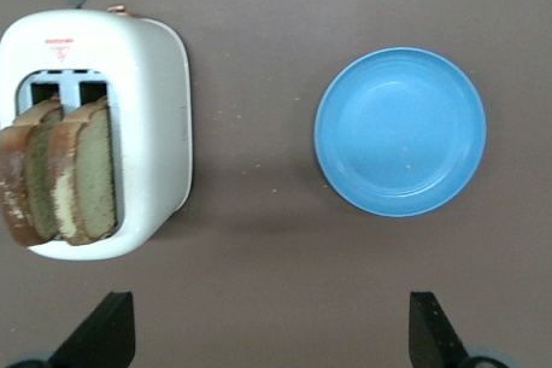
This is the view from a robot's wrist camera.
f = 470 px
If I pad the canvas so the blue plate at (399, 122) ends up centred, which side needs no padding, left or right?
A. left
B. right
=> A
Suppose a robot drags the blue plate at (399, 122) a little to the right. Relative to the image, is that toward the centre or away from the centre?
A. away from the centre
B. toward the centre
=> A
